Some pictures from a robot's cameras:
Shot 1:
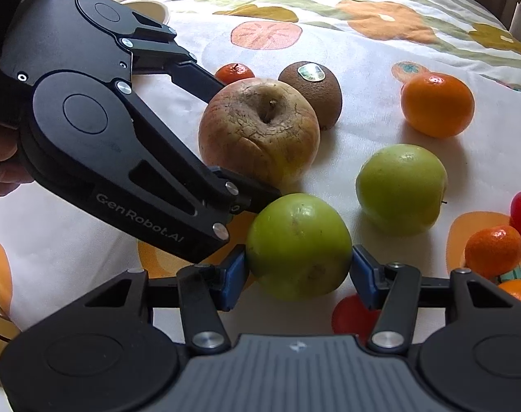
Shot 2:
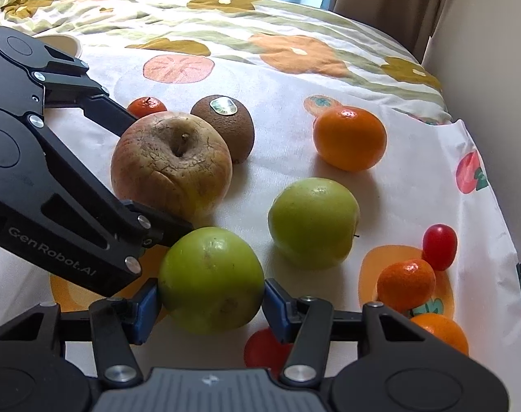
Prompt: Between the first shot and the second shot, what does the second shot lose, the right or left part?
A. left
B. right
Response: A

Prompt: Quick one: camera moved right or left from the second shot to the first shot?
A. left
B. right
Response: A

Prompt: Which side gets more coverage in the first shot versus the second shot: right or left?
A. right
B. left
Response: B

